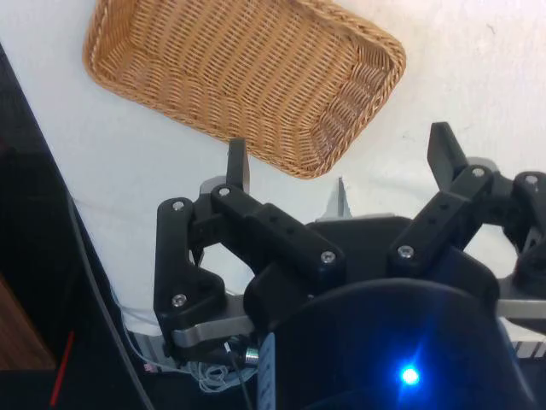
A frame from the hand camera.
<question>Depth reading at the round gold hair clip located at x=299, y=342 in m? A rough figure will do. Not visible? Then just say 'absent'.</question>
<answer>absent</answer>
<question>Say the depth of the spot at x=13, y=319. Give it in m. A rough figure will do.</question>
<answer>1.01</answer>
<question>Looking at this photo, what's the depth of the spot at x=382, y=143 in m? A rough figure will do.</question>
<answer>0.67</answer>
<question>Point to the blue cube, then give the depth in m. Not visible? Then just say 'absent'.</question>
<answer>absent</answer>
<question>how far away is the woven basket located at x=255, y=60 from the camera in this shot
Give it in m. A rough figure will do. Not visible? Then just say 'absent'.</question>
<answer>0.58</answer>
